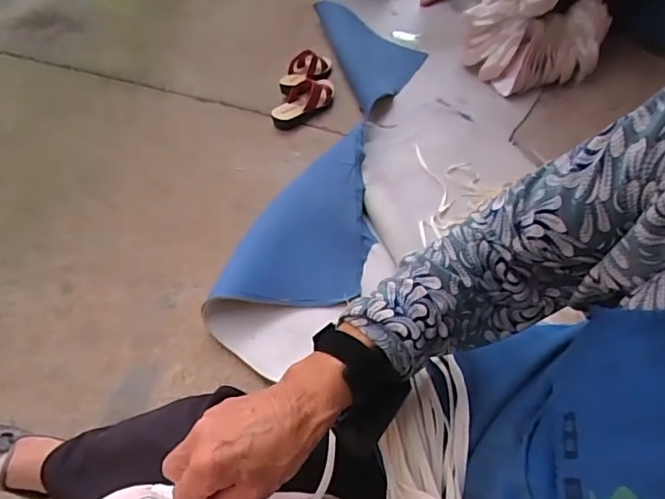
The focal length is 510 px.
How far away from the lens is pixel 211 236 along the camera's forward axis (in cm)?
111.4

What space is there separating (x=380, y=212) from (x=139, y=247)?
0.529 meters

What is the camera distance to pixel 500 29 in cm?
144.3

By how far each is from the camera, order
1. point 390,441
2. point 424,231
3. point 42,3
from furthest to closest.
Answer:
point 42,3, point 424,231, point 390,441

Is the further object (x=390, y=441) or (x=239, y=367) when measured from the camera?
(x=239, y=367)

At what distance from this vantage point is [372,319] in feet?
1.220

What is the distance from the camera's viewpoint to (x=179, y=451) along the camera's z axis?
362 mm

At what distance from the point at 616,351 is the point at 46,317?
3.246 feet

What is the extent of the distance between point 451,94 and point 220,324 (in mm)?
980

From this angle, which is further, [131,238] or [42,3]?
[42,3]

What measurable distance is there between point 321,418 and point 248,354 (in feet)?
1.885

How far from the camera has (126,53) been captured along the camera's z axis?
5.317 feet

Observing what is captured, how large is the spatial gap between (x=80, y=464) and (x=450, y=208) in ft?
2.755

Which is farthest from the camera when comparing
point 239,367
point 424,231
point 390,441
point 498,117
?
point 498,117

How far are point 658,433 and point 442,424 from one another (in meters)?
0.197

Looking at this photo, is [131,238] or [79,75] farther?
[79,75]

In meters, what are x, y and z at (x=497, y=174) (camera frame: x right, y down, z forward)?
(0.398, -0.182, 1.225)

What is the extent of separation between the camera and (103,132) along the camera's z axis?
1.332m

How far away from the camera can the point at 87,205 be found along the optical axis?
1194mm

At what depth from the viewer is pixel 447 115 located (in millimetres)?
1404

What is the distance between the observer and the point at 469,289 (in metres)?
0.383

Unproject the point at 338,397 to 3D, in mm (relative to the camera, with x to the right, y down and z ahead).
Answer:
(4, 104, 354)

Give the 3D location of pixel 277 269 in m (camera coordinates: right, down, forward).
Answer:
(-0.104, 0.038, 0.956)
